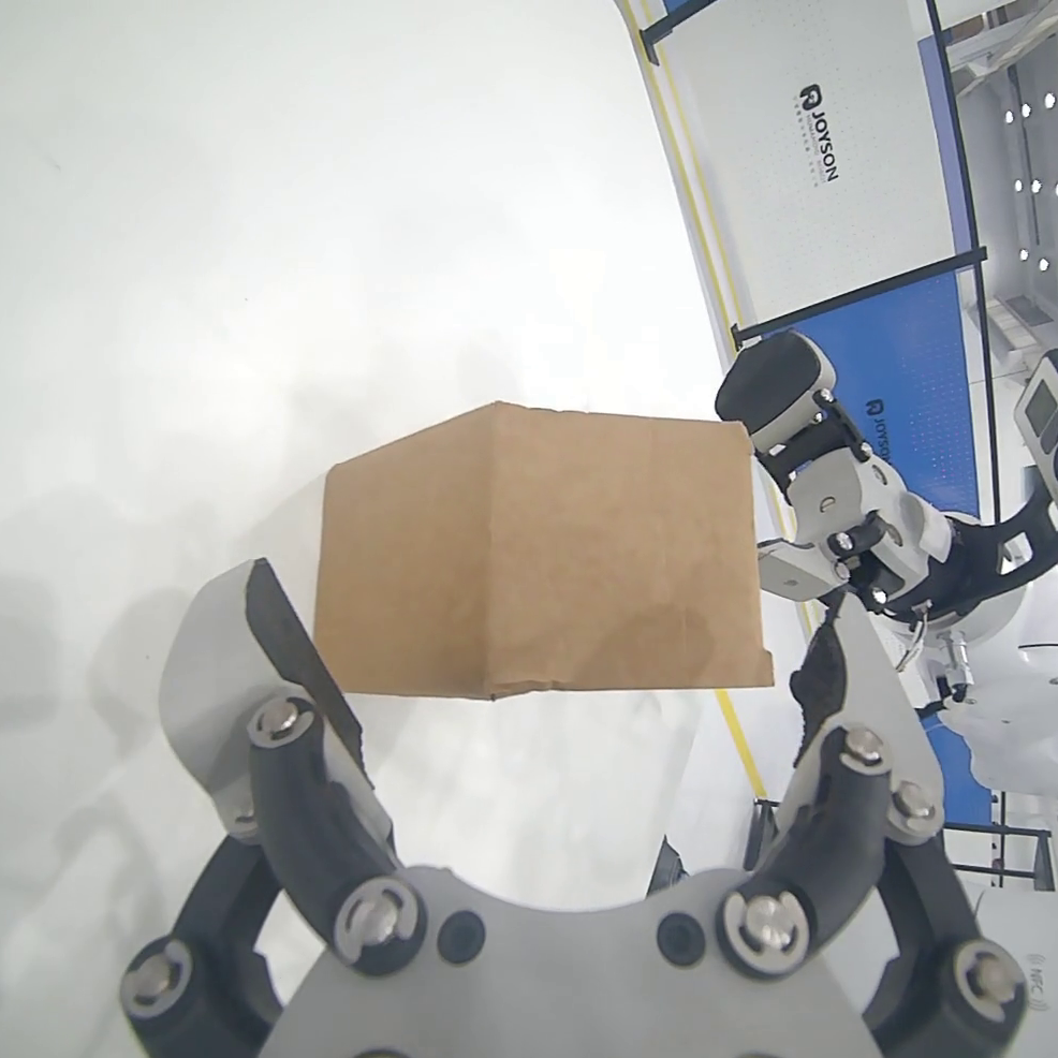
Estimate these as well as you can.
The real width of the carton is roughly 7.7 cm.
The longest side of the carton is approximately 14.5 cm.
